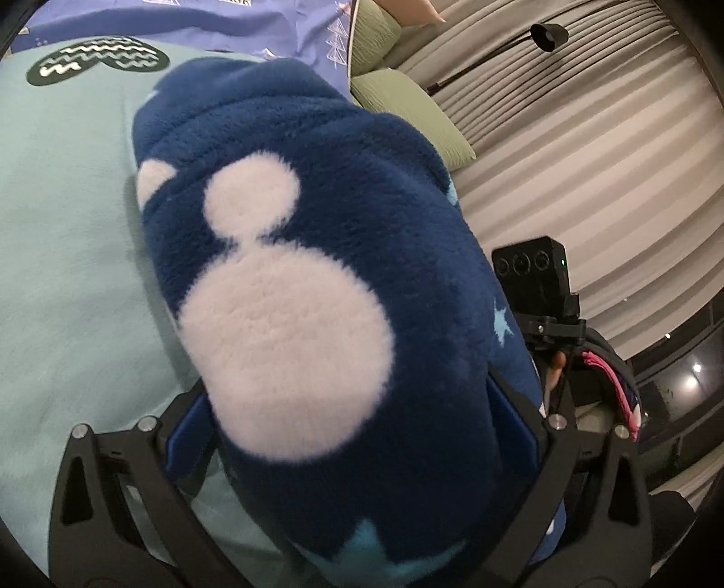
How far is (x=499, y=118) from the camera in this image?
864 millimetres

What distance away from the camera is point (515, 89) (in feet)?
2.534

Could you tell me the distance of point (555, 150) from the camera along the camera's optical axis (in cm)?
77.5

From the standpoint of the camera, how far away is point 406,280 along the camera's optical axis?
3.03 inches

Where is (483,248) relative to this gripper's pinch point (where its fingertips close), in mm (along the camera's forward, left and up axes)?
(953, -564, 200)

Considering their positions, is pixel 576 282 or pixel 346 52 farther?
pixel 576 282

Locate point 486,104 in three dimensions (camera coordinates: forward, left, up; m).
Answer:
(0.875, -0.565, 0.765)

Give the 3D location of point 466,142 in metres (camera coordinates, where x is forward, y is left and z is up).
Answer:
(0.861, -0.425, 0.535)

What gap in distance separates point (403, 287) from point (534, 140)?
3.893 ft

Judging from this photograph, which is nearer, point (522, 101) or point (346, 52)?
point (346, 52)

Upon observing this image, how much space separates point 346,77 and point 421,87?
57.3 centimetres

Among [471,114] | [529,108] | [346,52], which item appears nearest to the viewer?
[346,52]

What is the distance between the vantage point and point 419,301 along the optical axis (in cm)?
7.7

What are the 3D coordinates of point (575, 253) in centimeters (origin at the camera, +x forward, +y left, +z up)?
(82.6, -88.2, 13.3)

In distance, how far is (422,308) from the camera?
77 mm

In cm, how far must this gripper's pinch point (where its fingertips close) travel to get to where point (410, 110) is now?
102.8

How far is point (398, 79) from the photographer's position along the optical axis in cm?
90.7

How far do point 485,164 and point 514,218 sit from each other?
0.252 m

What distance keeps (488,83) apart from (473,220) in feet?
2.072

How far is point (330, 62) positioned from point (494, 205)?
0.824 meters

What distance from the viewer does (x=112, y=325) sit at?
0.086 meters

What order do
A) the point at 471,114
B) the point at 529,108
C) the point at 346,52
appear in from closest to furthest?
the point at 346,52 → the point at 529,108 → the point at 471,114

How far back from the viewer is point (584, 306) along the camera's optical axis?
84.9 centimetres

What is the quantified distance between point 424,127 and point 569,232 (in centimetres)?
69.0

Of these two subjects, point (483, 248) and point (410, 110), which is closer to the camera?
point (410, 110)
